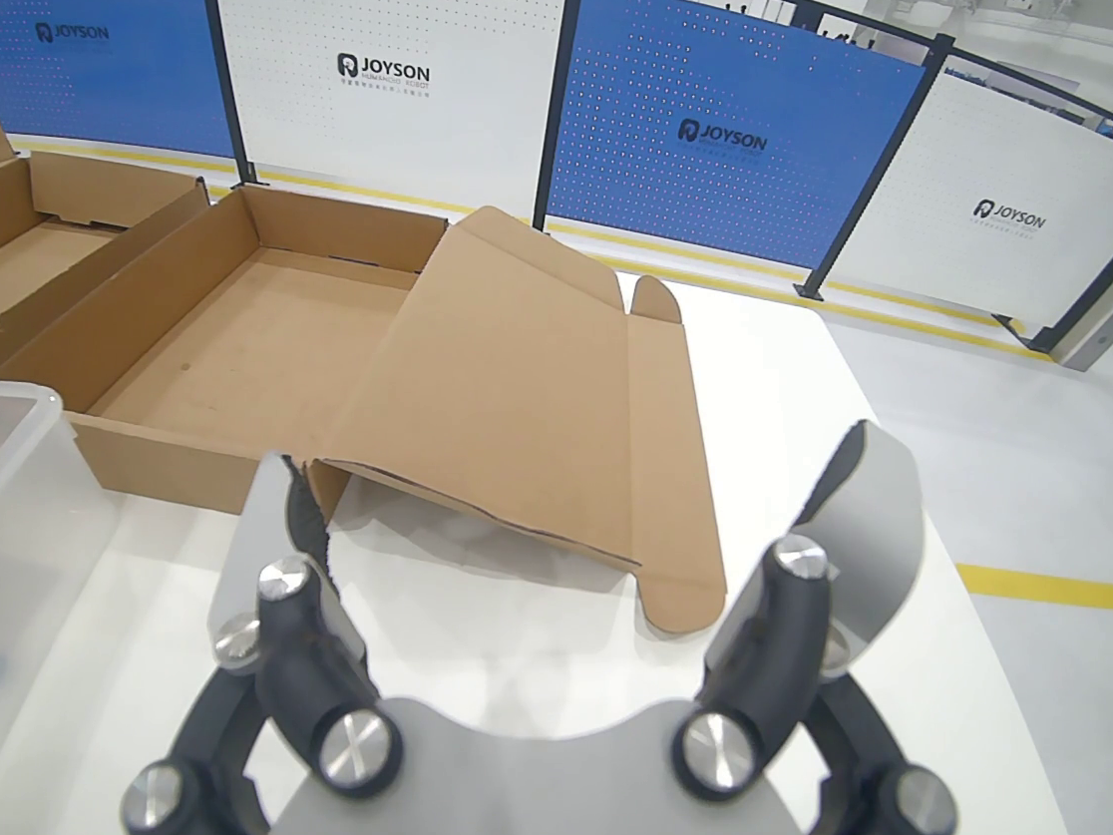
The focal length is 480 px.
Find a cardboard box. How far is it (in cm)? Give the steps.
Location: (496, 384)
Opposite edges: (92, 294), (702, 451)
Apparent span = sqrt((702 - 92)**2 + (451 - 294)**2) = 630 px
True span ~ 48.0 cm
Depth = focal length * true span / apparent span = 480 * 48.0 / 630 = 36.6 cm
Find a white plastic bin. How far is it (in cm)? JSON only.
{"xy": [53, 520], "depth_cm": 22.5}
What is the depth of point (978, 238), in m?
2.212
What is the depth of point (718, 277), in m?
2.408
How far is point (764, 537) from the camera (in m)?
0.351
